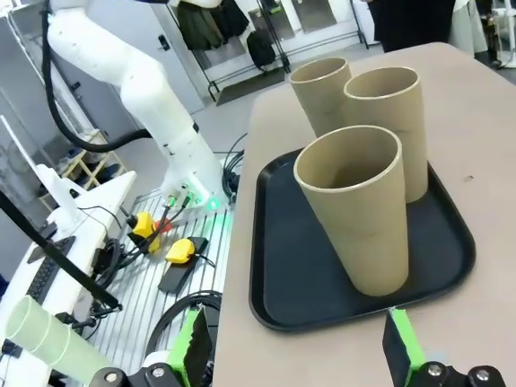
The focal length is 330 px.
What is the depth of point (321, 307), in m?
0.349
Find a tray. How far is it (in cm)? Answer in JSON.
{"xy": [301, 291], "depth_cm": 37.8}
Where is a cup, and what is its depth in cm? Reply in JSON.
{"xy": [347, 172], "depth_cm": 30.6}
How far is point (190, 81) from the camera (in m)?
3.666
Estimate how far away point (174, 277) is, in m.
0.709
